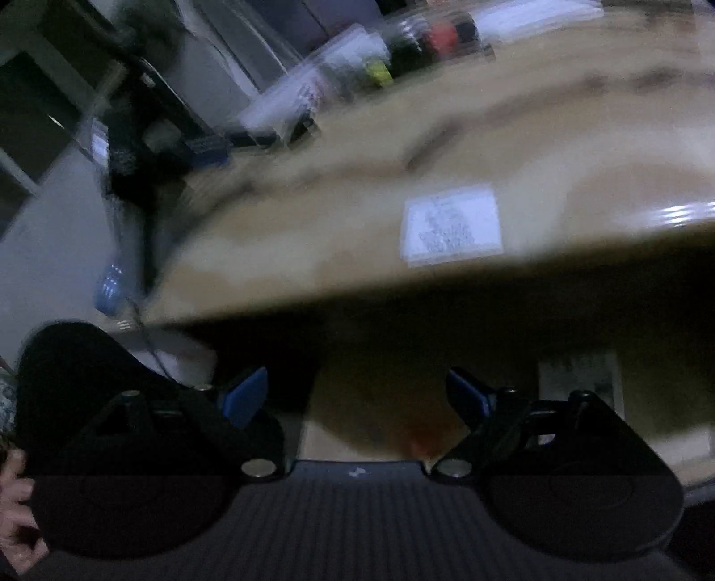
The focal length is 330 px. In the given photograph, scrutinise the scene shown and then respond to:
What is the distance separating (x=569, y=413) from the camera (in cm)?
7.8

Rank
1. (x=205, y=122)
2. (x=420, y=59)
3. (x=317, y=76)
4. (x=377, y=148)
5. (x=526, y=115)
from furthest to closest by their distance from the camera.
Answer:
(x=205, y=122) > (x=317, y=76) > (x=420, y=59) > (x=377, y=148) > (x=526, y=115)

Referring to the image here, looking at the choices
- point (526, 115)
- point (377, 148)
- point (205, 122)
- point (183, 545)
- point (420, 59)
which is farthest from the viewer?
point (205, 122)

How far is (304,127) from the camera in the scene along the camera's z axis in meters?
0.291

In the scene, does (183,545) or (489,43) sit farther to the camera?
(489,43)

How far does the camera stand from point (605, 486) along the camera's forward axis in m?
0.041

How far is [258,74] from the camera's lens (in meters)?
1.162

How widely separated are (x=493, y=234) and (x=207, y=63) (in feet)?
4.762

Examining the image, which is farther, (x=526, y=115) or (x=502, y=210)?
(x=526, y=115)

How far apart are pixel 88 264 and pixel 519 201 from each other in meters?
2.552

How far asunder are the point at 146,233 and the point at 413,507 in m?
0.300

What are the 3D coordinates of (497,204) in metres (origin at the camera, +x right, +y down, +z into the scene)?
(0.056, -0.035, 0.123)

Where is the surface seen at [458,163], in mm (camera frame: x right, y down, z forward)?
(49, -62, 149)

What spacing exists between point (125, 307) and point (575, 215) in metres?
0.418

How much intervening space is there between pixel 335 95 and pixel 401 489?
0.361 meters

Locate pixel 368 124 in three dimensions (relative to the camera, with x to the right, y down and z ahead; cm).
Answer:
(0.7, -12.2, 22.5)

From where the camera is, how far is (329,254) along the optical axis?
0.162 meters

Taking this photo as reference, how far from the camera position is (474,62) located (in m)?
0.209

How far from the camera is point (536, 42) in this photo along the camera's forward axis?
0.611 feet

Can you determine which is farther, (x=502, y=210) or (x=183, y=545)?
(x=502, y=210)

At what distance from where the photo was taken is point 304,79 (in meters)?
0.356

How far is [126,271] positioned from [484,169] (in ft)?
0.976

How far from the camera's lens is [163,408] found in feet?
0.253
